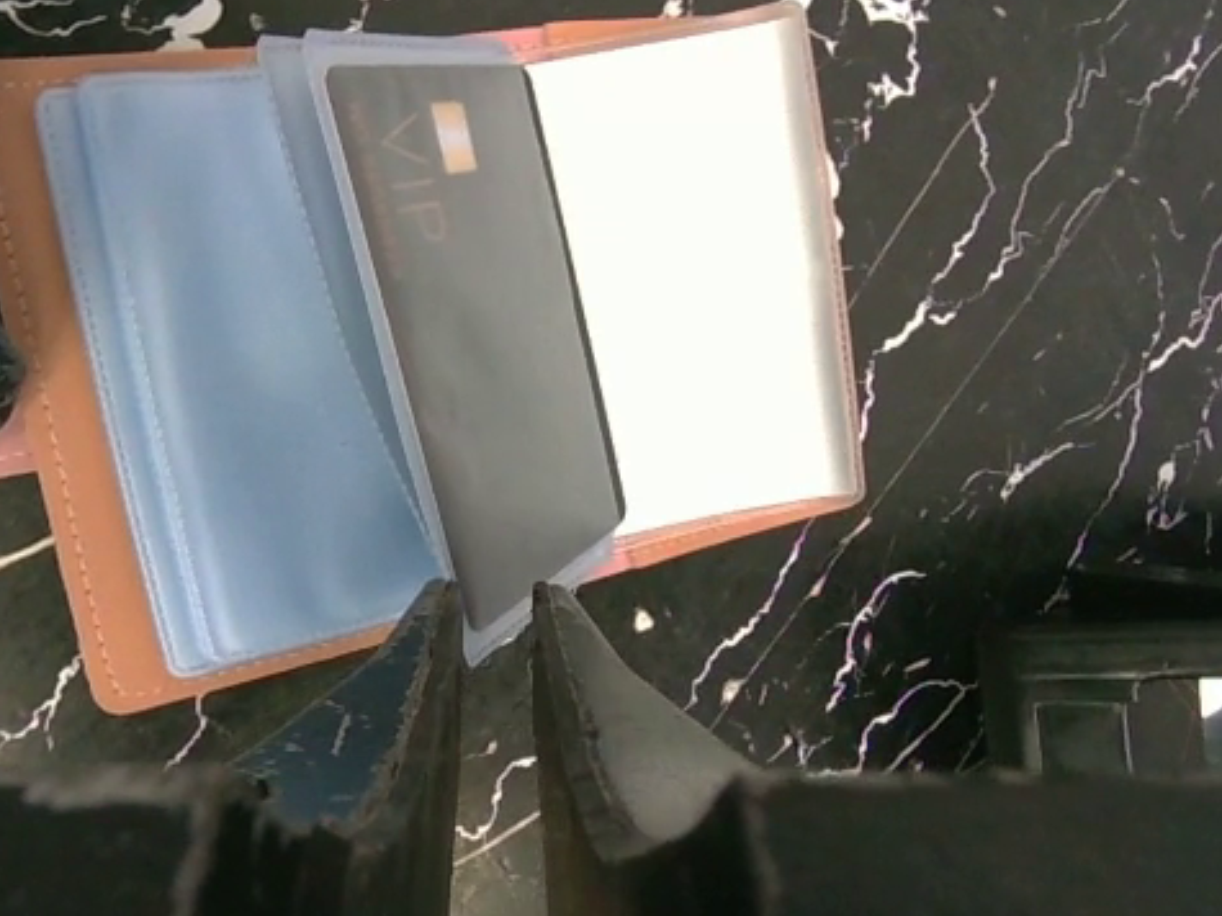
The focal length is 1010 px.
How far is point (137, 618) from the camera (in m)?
0.16
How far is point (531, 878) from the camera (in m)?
0.20
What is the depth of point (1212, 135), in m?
0.27
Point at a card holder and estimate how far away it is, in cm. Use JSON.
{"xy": [276, 526], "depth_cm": 16.7}
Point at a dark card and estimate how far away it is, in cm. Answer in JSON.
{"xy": [446, 165], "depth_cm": 15.9}
